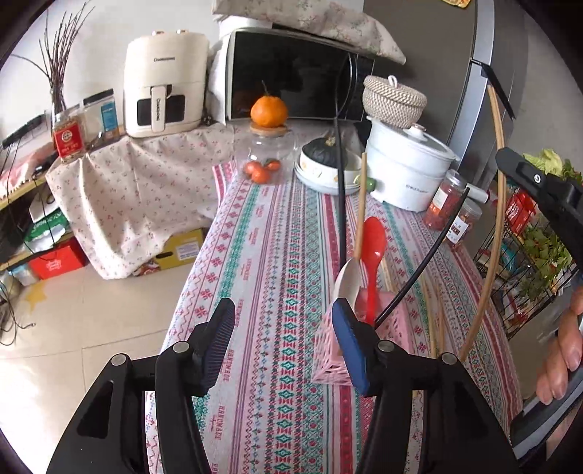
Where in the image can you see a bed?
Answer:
There isn't a bed in this view.
Point to a red spoon, then give the depth in centimetres.
Answer:
(372,251), 19 cm
Point (194,374) — depth? Roughly is fine.
Answer:
7 cm
